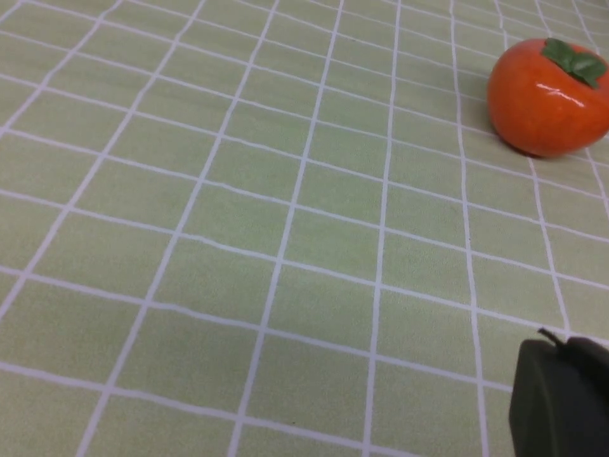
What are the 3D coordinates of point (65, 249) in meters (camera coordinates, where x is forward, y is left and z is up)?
(0.250, 0.102, -0.009)

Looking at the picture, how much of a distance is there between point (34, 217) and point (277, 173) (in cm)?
12.0

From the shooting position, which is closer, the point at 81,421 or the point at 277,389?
the point at 81,421

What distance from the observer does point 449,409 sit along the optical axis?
23.3cm

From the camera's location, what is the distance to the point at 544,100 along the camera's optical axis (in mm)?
344

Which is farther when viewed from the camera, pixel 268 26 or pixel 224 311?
pixel 268 26

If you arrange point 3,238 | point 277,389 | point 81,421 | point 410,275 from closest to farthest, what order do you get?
point 81,421 < point 277,389 < point 3,238 < point 410,275

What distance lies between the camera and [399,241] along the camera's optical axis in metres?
0.298

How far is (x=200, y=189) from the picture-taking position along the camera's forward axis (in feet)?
0.962

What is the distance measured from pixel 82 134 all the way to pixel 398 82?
0.722 ft

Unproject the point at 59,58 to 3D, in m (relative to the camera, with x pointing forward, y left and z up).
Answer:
(0.345, 0.143, 0.100)

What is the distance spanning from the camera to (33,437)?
194 mm

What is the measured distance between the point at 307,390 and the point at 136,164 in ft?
0.482

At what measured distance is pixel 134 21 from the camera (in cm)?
39.2

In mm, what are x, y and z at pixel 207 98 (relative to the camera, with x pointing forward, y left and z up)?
(349, 58, 78)

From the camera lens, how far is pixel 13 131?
0.966 feet

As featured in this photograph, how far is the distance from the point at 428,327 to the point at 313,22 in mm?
282

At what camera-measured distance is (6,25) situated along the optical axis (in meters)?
0.357

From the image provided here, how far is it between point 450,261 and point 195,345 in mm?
139

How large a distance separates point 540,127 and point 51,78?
0.290 m

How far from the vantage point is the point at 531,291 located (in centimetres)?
29.3

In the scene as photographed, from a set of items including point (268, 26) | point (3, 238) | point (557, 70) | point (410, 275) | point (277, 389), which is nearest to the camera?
point (277, 389)

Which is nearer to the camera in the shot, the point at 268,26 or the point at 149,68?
the point at 149,68
